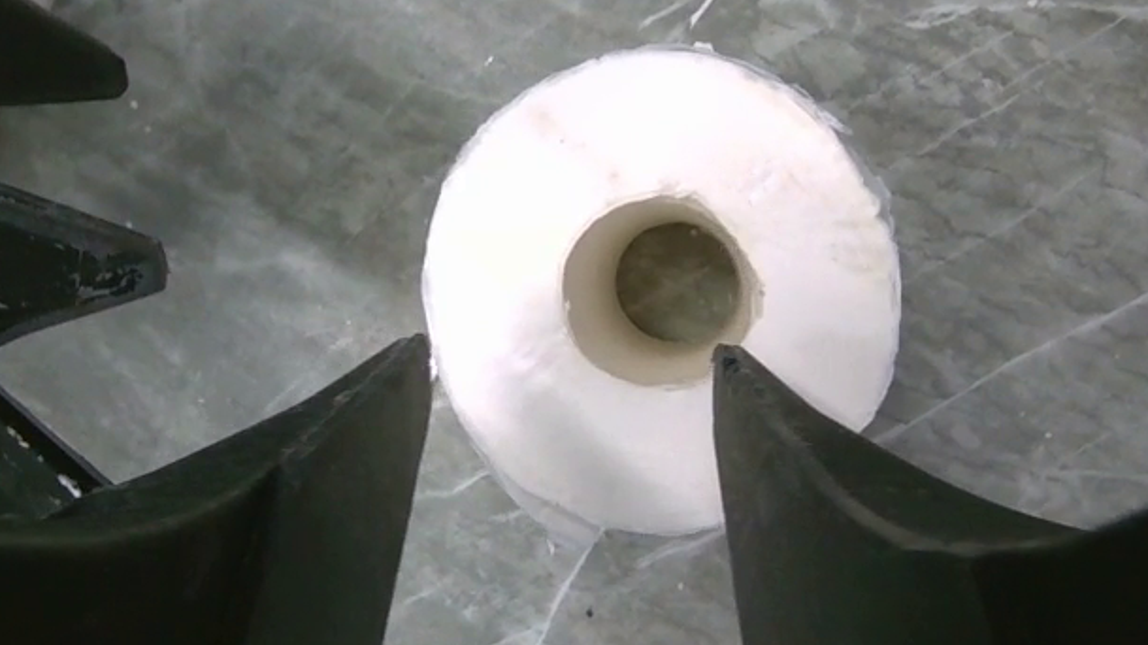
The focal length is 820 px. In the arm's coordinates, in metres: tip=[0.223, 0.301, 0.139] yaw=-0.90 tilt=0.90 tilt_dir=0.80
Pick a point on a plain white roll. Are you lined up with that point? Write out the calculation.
Plain white roll: pixel (656, 138)
Going straight down, the gripper lands at: (590, 345)
Offset right in the picture ~ 0.014 m
Offset up in the picture ~ 0.045 m
Picture right, in the arm's axes = (cos(yaw), sin(yaw)) = (cos(-0.90), sin(-0.90)) = (0.622, -0.783)
Picture up, in the arm's axes = (-sin(yaw), cos(yaw)) = (0.783, 0.622)
Move = offset right * picture right + offset up * picture up = 0.014 * (0.622, -0.783) + 0.045 * (0.783, 0.622) = (0.044, 0.017) m
New position = tip + move = (0.223, 0.301) + (0.044, 0.017) = (0.267, 0.318) m
Distance to move = sqrt(0.044**2 + 0.017**2) = 0.047 m
Lined up (within 0.02 m)? 0.047 >= 0.02, so no
